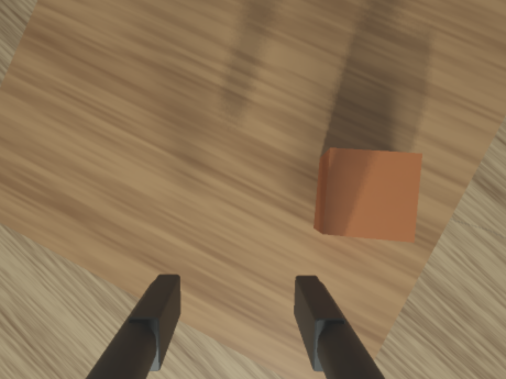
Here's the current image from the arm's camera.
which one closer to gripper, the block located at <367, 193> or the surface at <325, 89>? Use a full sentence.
Checking the block located at <367, 193> against the surface at <325, 89>, the one nearer my gripper is the block located at <367, 193>.
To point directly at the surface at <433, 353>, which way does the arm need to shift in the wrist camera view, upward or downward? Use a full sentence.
Pointing the TCP at the surface at <433, 353> means moving it in the image down.
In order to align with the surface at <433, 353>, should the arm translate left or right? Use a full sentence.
To grasp the surface at <433, 353>, the jaws have to slide right.
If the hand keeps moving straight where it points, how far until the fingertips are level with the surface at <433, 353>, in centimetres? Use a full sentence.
Moving straight along its axis, the tool tip reaches the level of the surface at <433, 353> after 2.7 centimetres.
